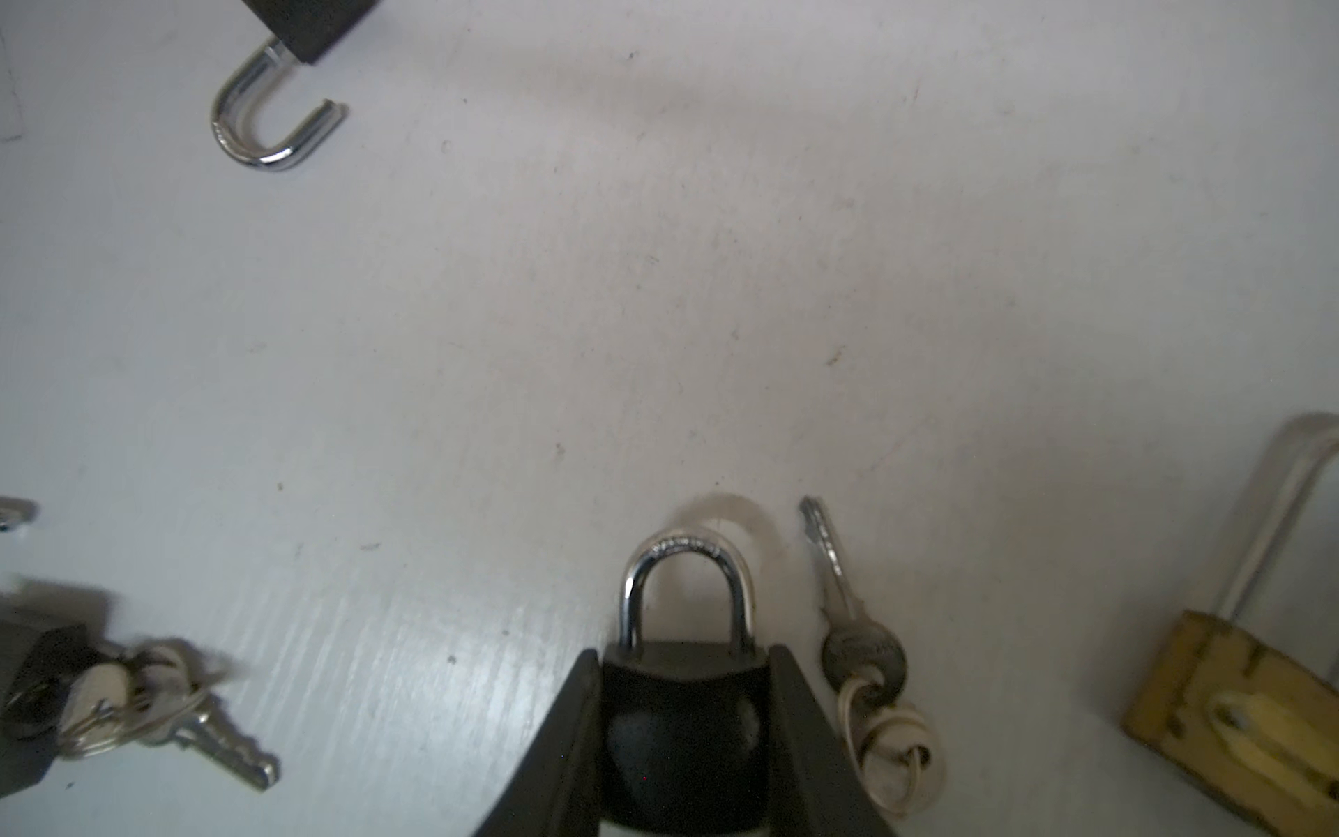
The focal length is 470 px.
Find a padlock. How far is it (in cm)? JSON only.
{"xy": [685, 692], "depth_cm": 8.1}
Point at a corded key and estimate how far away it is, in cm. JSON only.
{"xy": [862, 643], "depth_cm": 9.5}
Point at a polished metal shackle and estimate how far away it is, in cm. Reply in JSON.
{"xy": [676, 542], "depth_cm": 9.9}
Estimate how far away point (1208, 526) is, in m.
0.096
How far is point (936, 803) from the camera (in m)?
0.092
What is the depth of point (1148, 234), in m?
0.107
